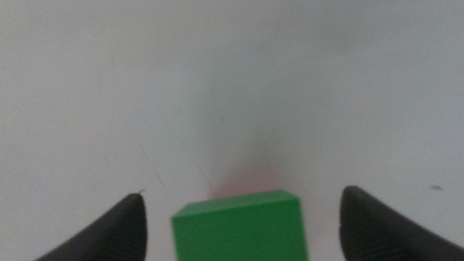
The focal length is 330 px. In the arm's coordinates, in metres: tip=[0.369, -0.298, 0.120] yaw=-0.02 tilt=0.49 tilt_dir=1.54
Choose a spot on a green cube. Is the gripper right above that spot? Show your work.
Green cube: at (238, 232)
Where the gripper would land: (245, 210)
Error right in the image: about -0.004 m
Error up in the image: about -0.007 m
Image right, in the arm's axes = (cos(yaw), sin(yaw)) = (cos(-0.02), sin(-0.02)) = (1.000, -0.020)
Image up, in the arm's axes = (-sin(yaw), cos(yaw)) = (0.020, 1.000)
Move = error right * image right + error up * image up = -0.004 * (1.000, -0.020) + (-0.007) * (0.020, 1.000) = (-0.004, -0.007) m
New position = tip + move = (0.369, -0.298) + (-0.004, -0.007) = (0.365, -0.305) m
Distance to move = sqrt((-0.004)^2 + (-0.007)^2) = 0.008 m
Lined up (within 0.02 m)? 0.008 < 0.02, so yes
